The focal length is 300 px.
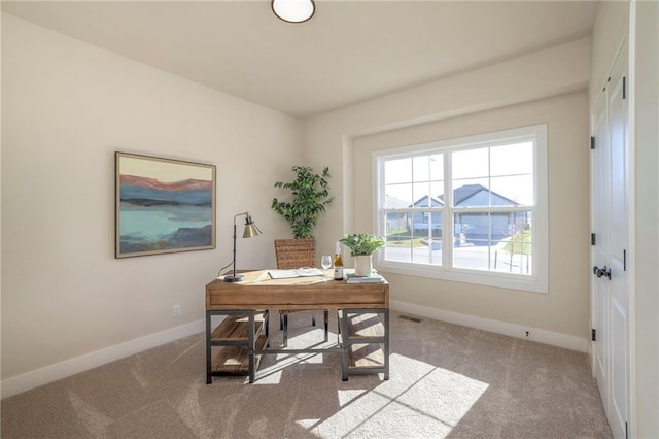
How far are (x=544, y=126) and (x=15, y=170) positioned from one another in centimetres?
470

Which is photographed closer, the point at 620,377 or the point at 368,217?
the point at 620,377

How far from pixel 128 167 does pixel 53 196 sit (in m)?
0.63

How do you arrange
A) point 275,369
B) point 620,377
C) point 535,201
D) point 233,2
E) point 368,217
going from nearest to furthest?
point 620,377 < point 233,2 < point 275,369 < point 535,201 < point 368,217

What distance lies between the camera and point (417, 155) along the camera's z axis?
13.3 feet

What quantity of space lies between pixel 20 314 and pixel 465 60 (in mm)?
4513

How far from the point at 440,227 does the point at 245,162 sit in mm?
2714

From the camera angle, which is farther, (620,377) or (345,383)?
(345,383)

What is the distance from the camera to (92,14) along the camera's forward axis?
7.66 ft

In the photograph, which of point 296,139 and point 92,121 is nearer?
point 92,121

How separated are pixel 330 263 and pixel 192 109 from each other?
2407 millimetres

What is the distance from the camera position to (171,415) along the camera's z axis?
2.00 metres

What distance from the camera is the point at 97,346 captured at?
8.98ft

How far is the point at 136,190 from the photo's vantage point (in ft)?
9.75

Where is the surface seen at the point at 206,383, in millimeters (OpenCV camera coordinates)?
(-969, 1294, 2367)

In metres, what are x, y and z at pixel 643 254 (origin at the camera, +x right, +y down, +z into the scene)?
(1.23, 0.14, 1.18)

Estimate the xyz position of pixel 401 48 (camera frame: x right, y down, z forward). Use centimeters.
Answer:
(67, -160, 281)

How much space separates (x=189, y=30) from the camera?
252cm

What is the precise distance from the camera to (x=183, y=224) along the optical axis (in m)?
3.36

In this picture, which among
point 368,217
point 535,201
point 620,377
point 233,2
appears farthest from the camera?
point 368,217

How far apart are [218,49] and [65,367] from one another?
3.09 m

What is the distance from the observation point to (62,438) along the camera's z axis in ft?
5.93

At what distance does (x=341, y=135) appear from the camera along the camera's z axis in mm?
4426
